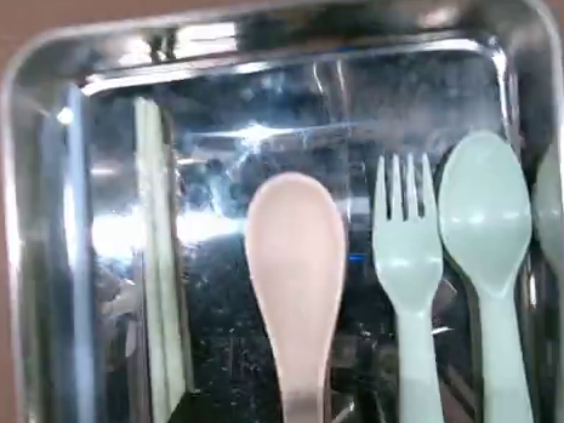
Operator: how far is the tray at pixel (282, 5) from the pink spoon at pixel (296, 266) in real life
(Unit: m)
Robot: Roughly 0.093 m in a straight line.
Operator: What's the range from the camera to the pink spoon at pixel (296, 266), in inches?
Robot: The pink spoon at pixel (296, 266) sits about 6.7 in away.
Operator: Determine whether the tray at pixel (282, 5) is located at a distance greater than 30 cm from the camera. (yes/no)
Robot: No
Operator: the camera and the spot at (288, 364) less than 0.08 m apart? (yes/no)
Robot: No
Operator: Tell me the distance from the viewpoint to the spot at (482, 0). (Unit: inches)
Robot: Somewhere near 6.5 in.
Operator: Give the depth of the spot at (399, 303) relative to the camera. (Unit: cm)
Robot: Maybe 17.1 cm.
